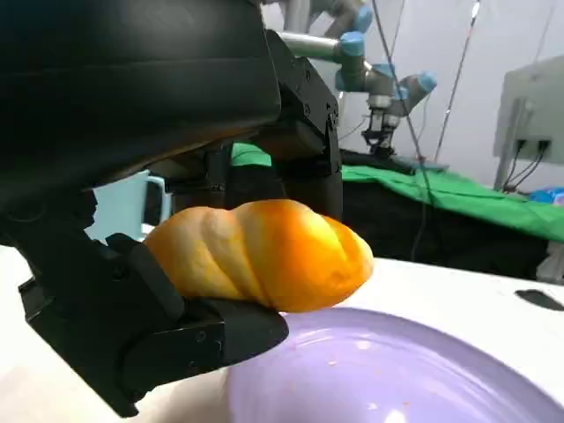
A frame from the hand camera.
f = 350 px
Question: Camera-to-surface at (442, 284) range? No need to be exact.
Answer: Somewhere near 48 cm.

Question: Say which is more distant from the camera: the surface at (127, 203) or the surface at (539, 362).
Answer: I think the surface at (127, 203).

Question: Which one is closer up, the surface at (390, 135) or the surface at (548, 313)?
Answer: The surface at (548, 313) is nearer.

